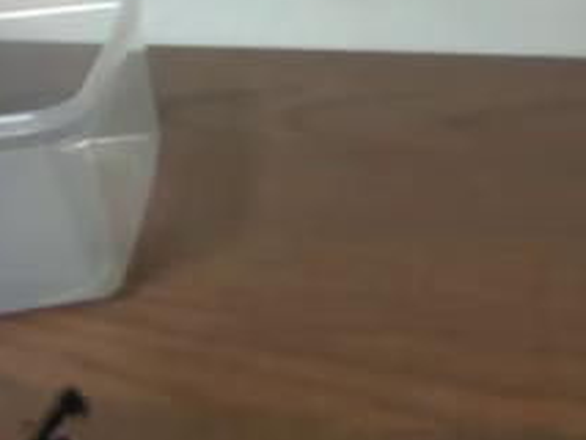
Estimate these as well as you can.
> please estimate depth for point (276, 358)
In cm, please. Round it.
38
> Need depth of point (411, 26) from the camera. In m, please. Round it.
0.63
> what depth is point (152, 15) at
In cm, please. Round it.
70
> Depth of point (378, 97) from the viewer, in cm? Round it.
58
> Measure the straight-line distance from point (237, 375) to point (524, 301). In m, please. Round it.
0.12
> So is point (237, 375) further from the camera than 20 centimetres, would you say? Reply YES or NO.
YES.
